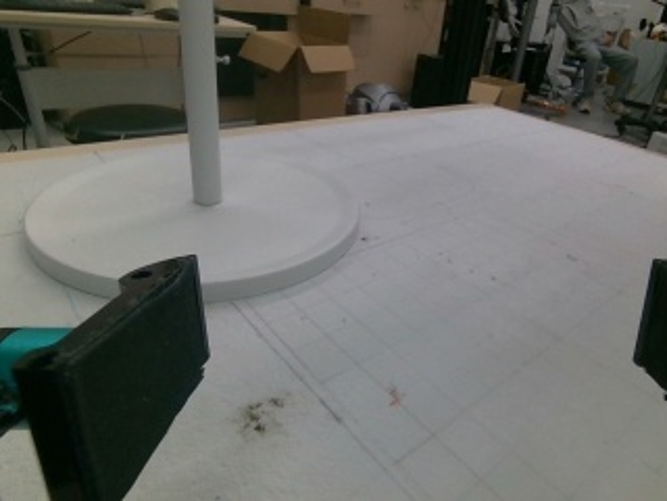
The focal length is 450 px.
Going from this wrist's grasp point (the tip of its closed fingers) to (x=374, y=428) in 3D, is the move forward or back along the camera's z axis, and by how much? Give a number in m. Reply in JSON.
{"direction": "forward", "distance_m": 0.066}

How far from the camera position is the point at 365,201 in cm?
36.7

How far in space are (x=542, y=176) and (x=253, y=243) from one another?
0.331 metres

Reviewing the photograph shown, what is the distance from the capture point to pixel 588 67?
11.099 feet

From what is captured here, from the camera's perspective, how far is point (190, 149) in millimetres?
301

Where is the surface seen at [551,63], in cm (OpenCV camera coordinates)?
(181.1, -155.4, 359.0)

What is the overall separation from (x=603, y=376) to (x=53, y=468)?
0.226 meters

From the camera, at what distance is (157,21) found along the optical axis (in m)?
1.548

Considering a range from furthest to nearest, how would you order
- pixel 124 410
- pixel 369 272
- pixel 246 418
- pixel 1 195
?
pixel 1 195, pixel 369 272, pixel 246 418, pixel 124 410

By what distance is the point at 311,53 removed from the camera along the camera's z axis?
7.102 feet

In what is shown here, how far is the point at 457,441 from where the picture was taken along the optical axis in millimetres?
174

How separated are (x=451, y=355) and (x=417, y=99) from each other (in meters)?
3.128

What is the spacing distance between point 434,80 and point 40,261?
3.039m

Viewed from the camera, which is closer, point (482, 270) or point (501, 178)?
point (482, 270)

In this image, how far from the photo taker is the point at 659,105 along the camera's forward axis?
3.098 metres

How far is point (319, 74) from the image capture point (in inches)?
88.72

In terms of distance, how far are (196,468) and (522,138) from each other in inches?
22.22

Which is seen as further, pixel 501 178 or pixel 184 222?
pixel 501 178

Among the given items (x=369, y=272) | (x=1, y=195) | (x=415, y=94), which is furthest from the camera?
(x=415, y=94)

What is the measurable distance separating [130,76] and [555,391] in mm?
2055

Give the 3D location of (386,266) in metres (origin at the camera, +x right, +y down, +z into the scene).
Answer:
(0.034, 0.010, 0.285)

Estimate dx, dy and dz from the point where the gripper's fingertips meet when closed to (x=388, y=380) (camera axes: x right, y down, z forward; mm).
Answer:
(5, 51, 88)

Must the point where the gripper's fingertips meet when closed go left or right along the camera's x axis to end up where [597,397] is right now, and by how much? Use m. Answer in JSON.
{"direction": "right", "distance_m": 0.101}

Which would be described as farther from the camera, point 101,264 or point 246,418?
point 101,264

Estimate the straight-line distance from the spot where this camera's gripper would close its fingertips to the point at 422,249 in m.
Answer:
0.198

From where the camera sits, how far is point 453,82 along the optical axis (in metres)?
2.544

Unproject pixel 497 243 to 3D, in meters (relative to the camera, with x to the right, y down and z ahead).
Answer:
(0.120, -0.005, 0.321)
